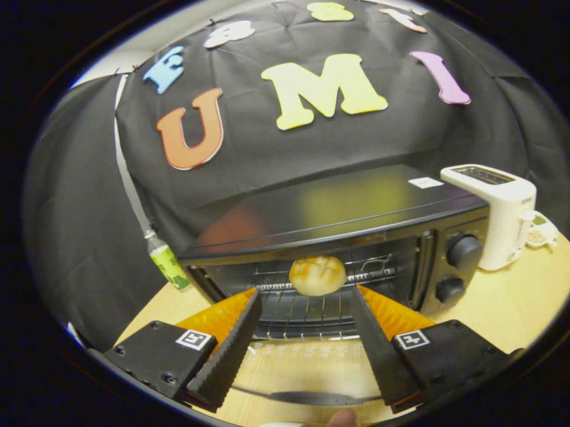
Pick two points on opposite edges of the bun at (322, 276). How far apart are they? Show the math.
True size: about 7.1 cm
Edge pixels: (288, 276), (346, 276)
Size in the image = 346 - 288 = 58 px
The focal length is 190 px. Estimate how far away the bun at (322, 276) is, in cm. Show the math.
Distance = focal length * true size / size in the image = 190 * 7.1 / 58 = 23.3 cm
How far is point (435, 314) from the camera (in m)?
0.184
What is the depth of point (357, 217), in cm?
15.2
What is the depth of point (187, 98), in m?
0.482
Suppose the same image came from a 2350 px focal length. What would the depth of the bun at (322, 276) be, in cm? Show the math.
Distance = focal length * true size / size in the image = 2350 * 7.1 / 58 = 287.7 cm
